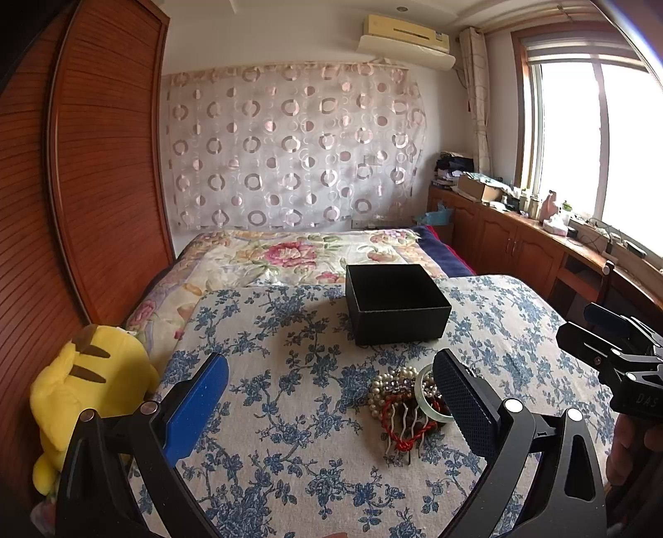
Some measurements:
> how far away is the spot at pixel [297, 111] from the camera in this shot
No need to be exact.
1.73 m
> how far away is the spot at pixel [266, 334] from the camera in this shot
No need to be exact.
0.34 m
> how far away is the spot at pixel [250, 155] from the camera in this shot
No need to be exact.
1.84 m
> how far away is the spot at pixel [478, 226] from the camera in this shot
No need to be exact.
1.63 m
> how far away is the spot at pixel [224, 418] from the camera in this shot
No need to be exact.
0.22 m
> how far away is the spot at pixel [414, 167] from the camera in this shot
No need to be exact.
2.08 m
